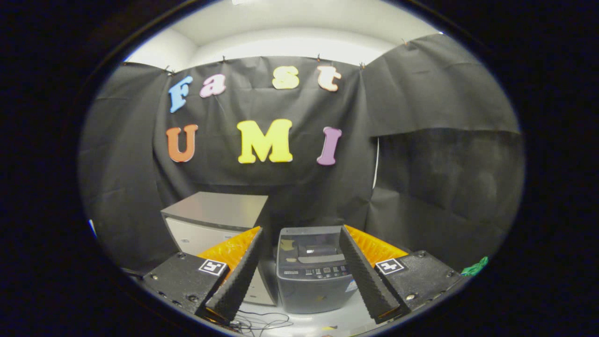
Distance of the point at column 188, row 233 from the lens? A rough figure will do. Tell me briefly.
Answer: Roughly 0.31 m from the viewpoint.
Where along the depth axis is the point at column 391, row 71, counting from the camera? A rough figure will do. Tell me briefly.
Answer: About 0.58 m.
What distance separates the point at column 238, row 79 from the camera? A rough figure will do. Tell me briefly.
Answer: About 0.78 m.
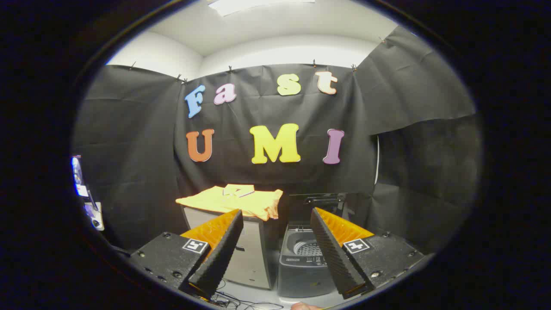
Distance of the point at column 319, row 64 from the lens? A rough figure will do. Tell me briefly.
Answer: Roughly 0.89 m from the viewpoint.
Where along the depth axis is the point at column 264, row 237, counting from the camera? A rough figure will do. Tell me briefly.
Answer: About 0.41 m.
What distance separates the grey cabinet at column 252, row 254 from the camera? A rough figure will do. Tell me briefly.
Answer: About 0.41 m.
